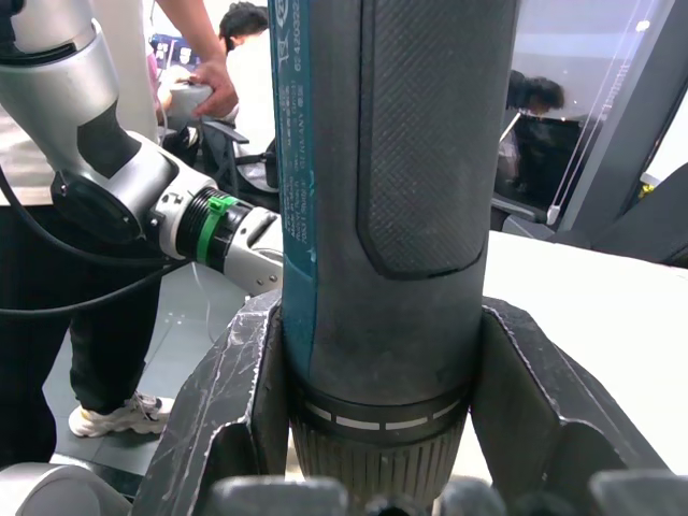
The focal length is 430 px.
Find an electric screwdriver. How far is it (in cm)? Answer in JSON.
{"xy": [390, 86], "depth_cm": 5.7}
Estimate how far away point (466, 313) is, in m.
0.07
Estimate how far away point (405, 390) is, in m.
0.07
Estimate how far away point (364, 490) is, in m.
0.09
